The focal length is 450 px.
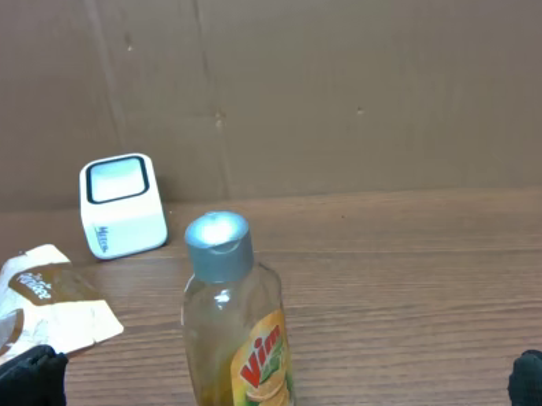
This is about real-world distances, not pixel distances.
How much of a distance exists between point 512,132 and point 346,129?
21.5 cm

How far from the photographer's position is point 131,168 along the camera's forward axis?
1.895 feet

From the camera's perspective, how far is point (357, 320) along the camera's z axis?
383 millimetres

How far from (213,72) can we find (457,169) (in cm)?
35.2

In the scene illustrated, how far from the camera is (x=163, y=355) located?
37.5 centimetres

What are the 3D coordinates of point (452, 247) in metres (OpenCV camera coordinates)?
(0.196, 0.048, 0.468)

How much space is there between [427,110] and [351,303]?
294mm

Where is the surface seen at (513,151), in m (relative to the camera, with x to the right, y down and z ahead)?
(0.321, -0.068, 0.567)

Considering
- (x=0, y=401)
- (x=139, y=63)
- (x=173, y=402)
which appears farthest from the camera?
(x=139, y=63)

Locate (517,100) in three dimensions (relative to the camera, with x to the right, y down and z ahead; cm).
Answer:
(31.1, -12.9, 53.9)

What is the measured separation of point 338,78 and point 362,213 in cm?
17.5

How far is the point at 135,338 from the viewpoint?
1.315 ft

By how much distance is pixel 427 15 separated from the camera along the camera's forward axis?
51.5 cm

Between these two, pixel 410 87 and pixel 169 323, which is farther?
pixel 410 87

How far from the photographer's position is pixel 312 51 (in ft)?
1.825

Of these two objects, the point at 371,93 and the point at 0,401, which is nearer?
the point at 0,401

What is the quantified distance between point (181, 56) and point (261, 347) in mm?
457

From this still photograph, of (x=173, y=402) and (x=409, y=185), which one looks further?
(x=409, y=185)

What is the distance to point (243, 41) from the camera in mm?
566

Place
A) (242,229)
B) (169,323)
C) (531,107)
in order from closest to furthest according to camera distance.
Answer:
1. (242,229)
2. (169,323)
3. (531,107)

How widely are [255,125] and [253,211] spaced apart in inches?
4.65

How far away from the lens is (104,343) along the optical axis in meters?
0.401

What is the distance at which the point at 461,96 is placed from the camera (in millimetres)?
548
